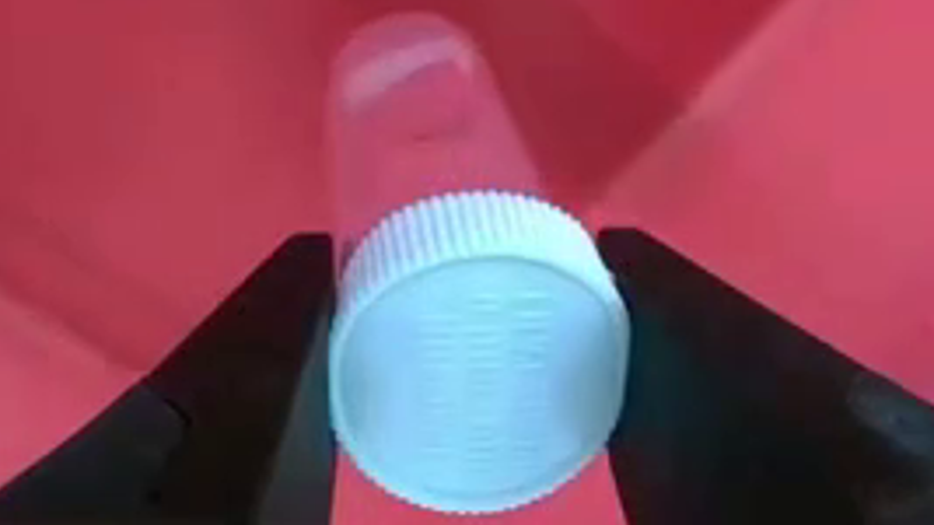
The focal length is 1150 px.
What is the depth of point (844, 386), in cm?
7.3
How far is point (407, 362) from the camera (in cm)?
8.9
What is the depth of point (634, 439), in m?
0.09
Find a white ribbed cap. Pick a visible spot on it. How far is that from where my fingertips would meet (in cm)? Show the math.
Where the fingertips would meet: at (491, 292), depth ≈ 10.9 cm
White ribbed cap: at (480, 309), depth ≈ 8.9 cm
Ahead = object depth - fingertip depth = 8.9 - 10.9 = -2.0 cm
Right of the fingertips ≈ -0.3 cm
Down from the fingertips ≈ -0.2 cm
Total distance = √(ahead² + right² + down²) = √((-2.0)² + (-0.3)² + (-0.2)²) = 2.0 cm
